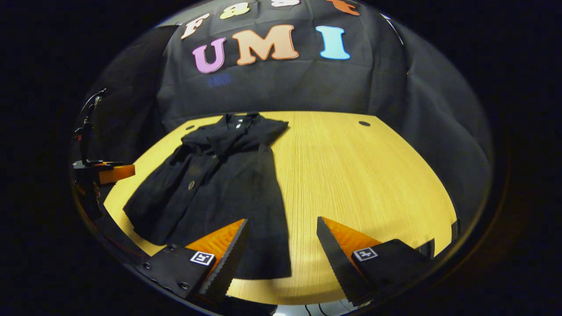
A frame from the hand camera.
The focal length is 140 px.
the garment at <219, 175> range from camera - 12.6 in.
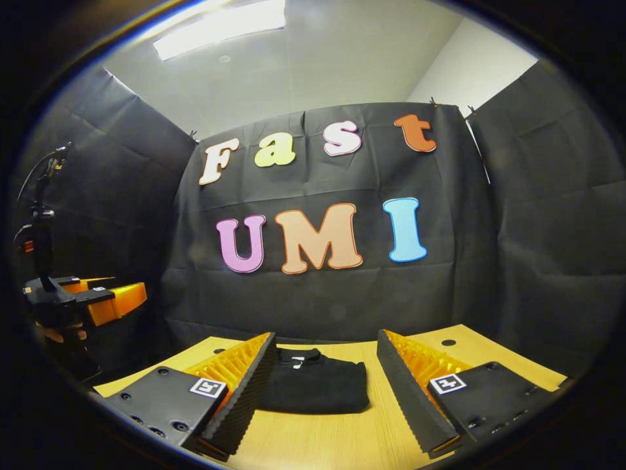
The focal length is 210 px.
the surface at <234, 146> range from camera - 44.8 in.
